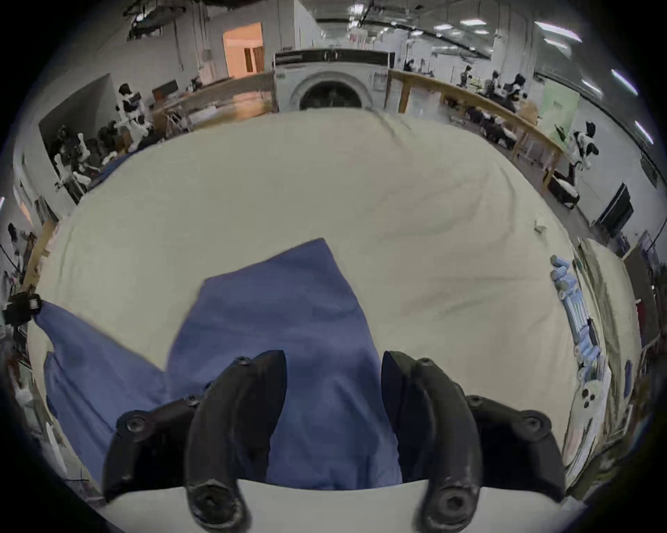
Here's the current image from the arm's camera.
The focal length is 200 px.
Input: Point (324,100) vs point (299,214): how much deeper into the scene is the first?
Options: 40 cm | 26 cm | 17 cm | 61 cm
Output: 61 cm
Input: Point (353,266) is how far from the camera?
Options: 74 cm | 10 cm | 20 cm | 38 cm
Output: 20 cm
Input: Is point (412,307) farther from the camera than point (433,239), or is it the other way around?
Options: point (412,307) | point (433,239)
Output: point (433,239)
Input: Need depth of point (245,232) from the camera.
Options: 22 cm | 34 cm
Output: 22 cm
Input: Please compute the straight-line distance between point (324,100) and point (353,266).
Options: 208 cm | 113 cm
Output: 113 cm
